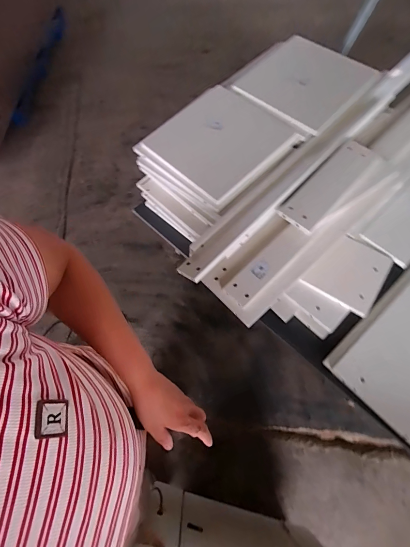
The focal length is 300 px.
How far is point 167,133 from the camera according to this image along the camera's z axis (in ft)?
3.66

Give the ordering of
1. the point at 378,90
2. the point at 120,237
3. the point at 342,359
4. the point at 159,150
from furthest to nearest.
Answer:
the point at 120,237
the point at 378,90
the point at 159,150
the point at 342,359

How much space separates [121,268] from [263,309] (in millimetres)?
1044

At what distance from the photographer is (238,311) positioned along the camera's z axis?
89.5cm

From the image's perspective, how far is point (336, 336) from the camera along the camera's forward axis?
40.43 inches

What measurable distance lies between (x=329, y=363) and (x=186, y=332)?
723mm

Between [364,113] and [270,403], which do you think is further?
[270,403]

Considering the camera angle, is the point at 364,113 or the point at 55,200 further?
the point at 55,200

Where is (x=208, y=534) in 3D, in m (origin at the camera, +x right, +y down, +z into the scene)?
(0.004, 0.729, 0.848)

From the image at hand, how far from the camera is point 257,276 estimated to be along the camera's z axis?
0.92 metres

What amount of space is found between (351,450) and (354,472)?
82 mm

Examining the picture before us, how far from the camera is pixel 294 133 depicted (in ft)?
3.59

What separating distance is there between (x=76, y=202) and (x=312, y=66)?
4.694 feet

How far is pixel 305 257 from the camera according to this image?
967mm

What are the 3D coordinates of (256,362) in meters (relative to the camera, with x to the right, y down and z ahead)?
(0.234, 0.425, 1.477)

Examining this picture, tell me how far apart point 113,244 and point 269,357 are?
41.54 inches

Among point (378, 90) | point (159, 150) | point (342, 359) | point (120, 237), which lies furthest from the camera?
point (120, 237)

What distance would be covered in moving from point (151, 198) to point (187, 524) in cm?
109.1

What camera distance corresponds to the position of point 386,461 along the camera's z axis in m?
1.35

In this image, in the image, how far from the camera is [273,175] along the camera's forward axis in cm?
106.7

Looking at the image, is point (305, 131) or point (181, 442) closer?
point (305, 131)

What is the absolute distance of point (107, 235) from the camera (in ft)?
5.77

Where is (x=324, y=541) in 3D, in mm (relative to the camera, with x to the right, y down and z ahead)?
(454, 1039, 1227)
